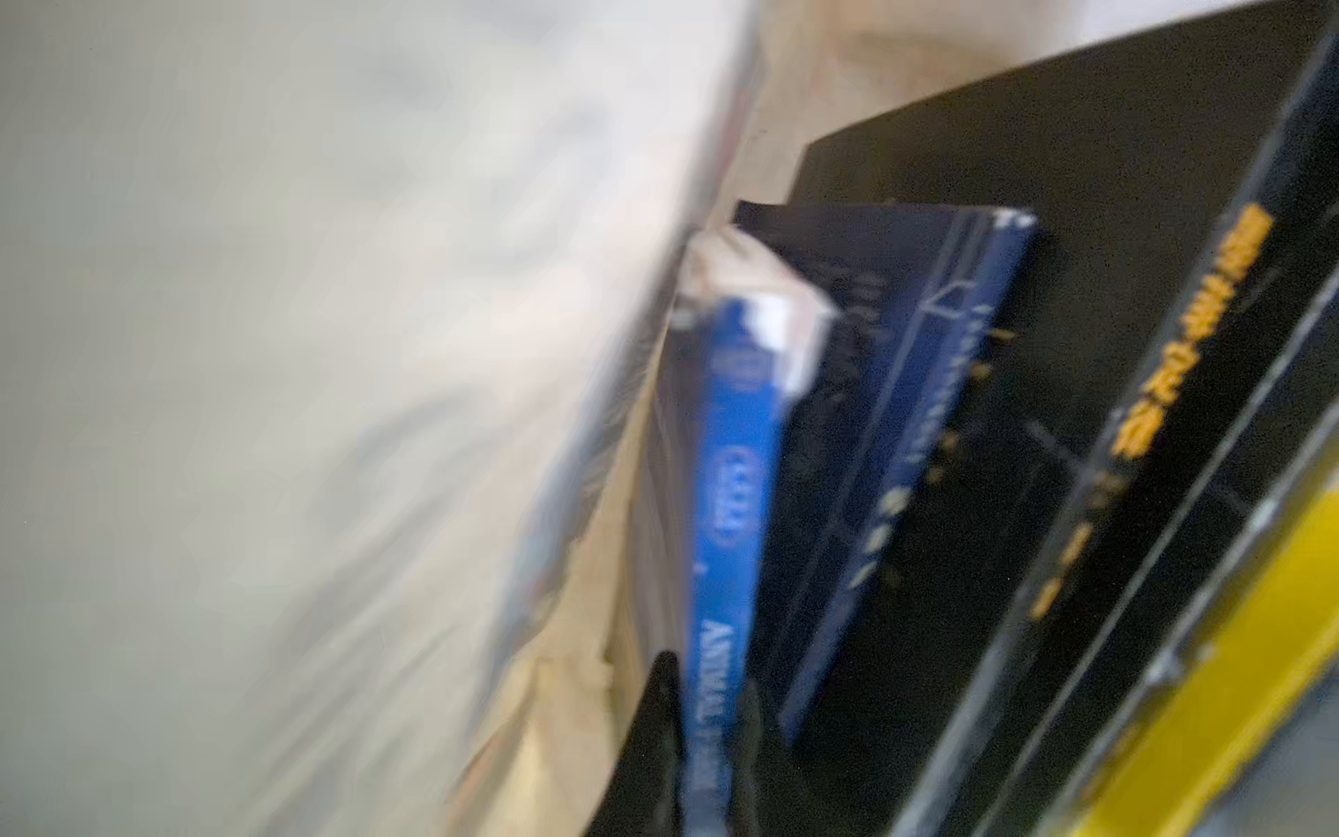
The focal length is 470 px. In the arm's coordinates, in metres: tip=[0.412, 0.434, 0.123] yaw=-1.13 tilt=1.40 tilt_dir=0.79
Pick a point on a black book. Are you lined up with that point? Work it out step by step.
Black book: pixel (1087, 363)
Going straight down, the gripper lands at: (833, 696)
Offset right in the image: about 0.074 m
Offset up in the image: about 0.033 m
Image right, in the arm's axes = (cos(yaw), sin(yaw)) = (cos(-1.13), sin(-1.13)) = (0.427, -0.904)
Image up, in the arm's axes = (-sin(yaw), cos(yaw)) = (0.904, 0.427)
Move = offset right * image right + offset up * image up = 0.074 * (0.427, -0.904) + 0.033 * (0.904, 0.427) = (0.061, -0.053) m
Goal = tip + move = (0.412, 0.434) + (0.061, -0.053) = (0.473, 0.381) m
Distance to move = sqrt(0.061^2 + (-0.053)^2) = 0.081 m
Lined up (within 0.02 m)? 0.081 >= 0.02, so no
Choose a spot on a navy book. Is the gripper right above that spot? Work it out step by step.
Navy book: pixel (906, 407)
Going straight down, the gripper lands at: (833, 696)
Offset right in the image: about 0.048 m
Offset up in the image: about 0.040 m
Image right, in the arm's axes = (cos(yaw), sin(yaw)) = (cos(-1.13), sin(-1.13)) = (0.427, -0.904)
Image up, in the arm's axes = (-sin(yaw), cos(yaw)) = (0.904, 0.427)
Move = offset right * image right + offset up * image up = 0.048 * (0.427, -0.904) + 0.040 * (0.904, 0.427) = (0.057, -0.026) m
Goal = tip + move = (0.412, 0.434) + (0.057, -0.026) = (0.469, 0.408) m
Distance to move = sqrt(0.057^2 + (-0.026)^2) = 0.063 m
Lined up (within 0.02 m)? 0.063 >= 0.02, so no
